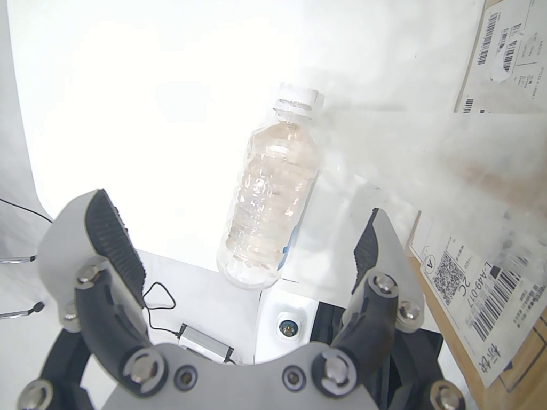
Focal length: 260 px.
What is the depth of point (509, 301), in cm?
11.3
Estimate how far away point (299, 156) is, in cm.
19.6
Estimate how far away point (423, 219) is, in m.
0.22
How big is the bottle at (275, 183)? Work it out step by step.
Physical size ≈ 17.4 cm
Endpoints: (246, 289), (302, 88)
Size in pixels = √((302 − 246)² + (289 − 88)²) = 209 px
